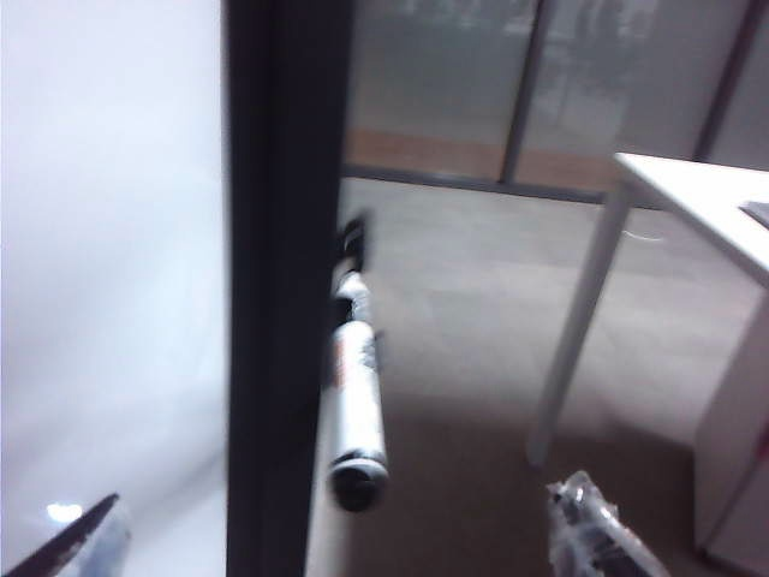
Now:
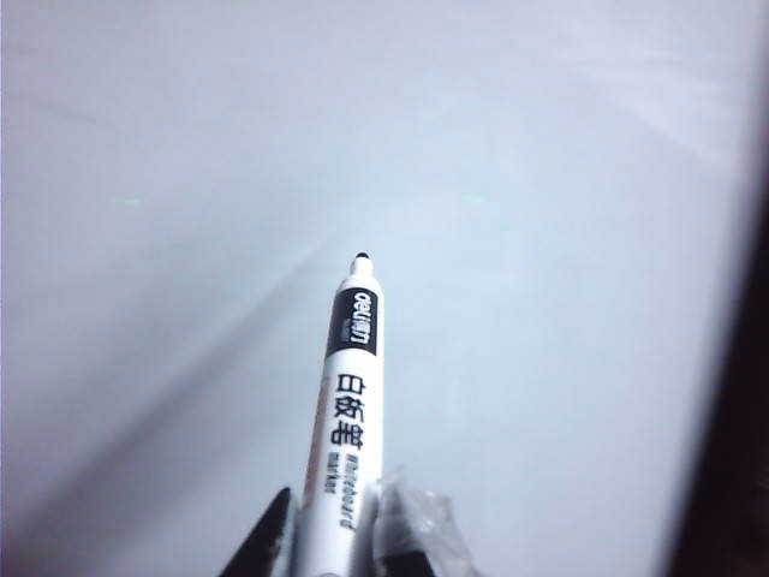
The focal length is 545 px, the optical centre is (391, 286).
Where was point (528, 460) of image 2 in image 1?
out of view
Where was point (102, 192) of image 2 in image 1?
out of view
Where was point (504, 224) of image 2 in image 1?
out of view
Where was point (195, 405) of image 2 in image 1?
out of view
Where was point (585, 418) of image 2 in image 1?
[22, 77]
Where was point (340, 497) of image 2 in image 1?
moved
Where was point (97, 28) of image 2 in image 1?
out of view
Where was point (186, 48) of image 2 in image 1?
out of view
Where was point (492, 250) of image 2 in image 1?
out of view
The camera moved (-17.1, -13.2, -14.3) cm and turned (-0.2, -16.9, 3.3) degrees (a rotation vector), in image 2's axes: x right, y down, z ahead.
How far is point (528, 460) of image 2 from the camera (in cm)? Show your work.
Same point in image 1: out of view, so can't triangulate
Depth by eye ≈ 34.2 cm
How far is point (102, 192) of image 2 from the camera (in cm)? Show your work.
Same point in image 1: out of view, so can't triangulate
Depth by eye ≈ 29.3 cm
